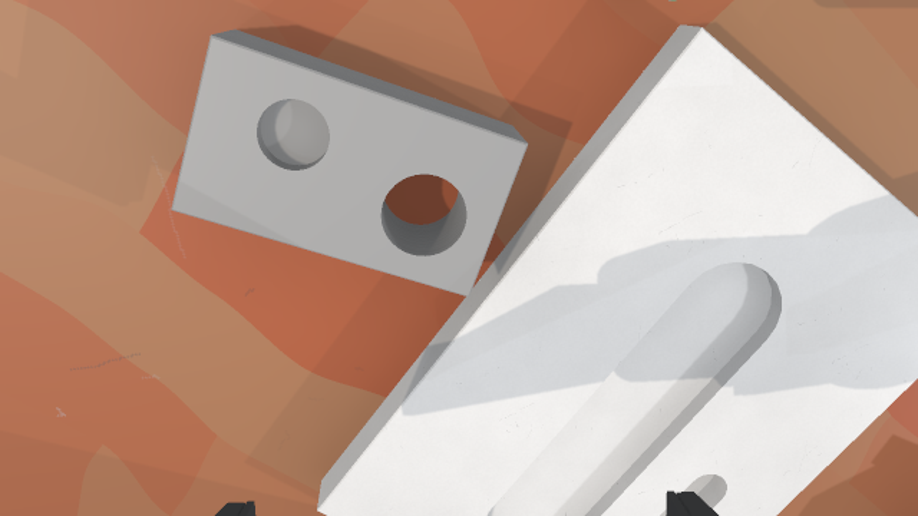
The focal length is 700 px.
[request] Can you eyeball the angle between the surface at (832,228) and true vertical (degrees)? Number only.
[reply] 90
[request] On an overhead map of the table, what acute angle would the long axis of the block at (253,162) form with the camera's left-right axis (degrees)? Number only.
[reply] 20
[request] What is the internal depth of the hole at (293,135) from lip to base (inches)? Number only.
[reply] 0.2
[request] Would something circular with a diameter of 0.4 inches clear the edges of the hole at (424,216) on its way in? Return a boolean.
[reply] True
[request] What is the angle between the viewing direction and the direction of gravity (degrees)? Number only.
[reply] 21
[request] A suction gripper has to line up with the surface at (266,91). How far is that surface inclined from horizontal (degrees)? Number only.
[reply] 0
